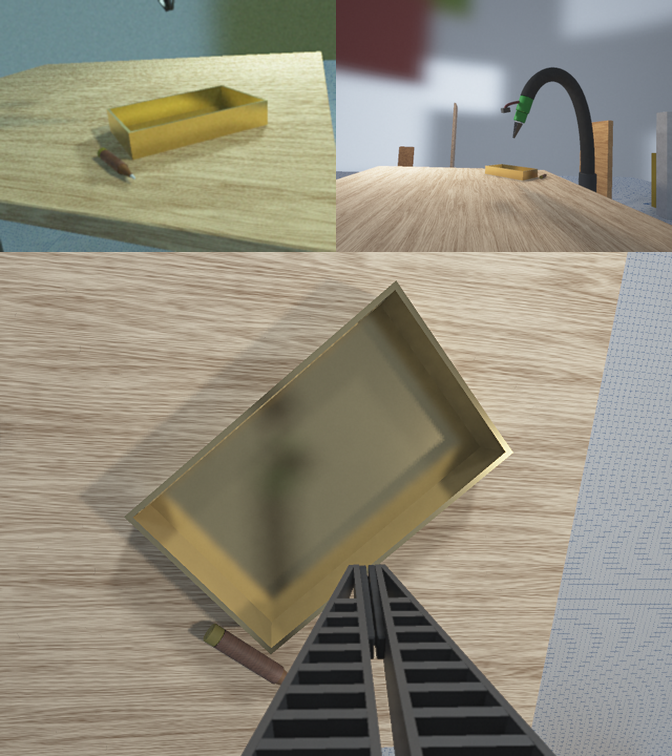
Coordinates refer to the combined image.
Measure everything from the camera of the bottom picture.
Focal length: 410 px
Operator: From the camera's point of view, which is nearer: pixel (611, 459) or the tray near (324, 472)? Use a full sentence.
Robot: Depth-wise, of pixel (611, 459) and the tray near (324, 472), the nearer is the tray near (324, 472).
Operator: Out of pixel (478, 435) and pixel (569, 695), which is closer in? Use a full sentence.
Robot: Between pixel (569, 695) and pixel (478, 435), the nearer to the camera turns out to be pixel (478, 435).
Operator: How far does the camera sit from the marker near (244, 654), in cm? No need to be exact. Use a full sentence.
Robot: Seen from the camera, the marker near (244, 654) lies at a depth of 32 cm.
